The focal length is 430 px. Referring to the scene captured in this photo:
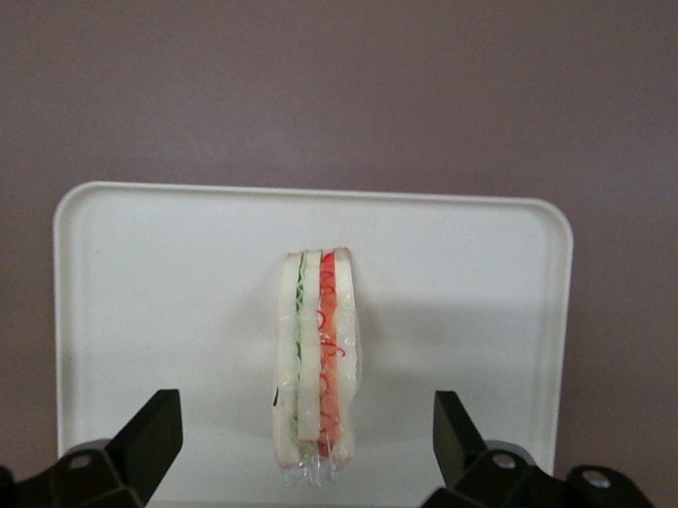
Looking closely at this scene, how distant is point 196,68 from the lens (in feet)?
1.038

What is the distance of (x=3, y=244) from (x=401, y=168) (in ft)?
0.995

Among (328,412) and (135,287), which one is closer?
(328,412)

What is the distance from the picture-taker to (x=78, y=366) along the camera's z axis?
0.326m

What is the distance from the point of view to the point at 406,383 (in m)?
0.331

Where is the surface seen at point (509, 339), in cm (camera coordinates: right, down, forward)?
(13.2, 6.6, 33.0)

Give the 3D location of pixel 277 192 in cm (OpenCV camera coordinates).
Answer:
(-4.5, -4.6, 31.9)

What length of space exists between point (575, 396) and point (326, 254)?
0.228 metres

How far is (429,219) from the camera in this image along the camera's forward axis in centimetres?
32.4

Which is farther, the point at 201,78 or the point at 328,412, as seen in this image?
the point at 201,78

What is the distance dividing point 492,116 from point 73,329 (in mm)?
354

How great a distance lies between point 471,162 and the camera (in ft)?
1.061

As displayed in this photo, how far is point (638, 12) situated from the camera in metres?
0.318

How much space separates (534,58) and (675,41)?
106mm

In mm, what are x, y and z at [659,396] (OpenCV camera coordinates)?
(256, 114, 337)

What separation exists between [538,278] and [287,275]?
0.630 ft

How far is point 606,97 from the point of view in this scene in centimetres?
32.2

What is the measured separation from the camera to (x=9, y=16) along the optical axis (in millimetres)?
312

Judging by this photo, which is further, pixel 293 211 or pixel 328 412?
pixel 293 211

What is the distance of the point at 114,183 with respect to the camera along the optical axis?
12.40 inches

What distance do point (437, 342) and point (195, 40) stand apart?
0.289 metres
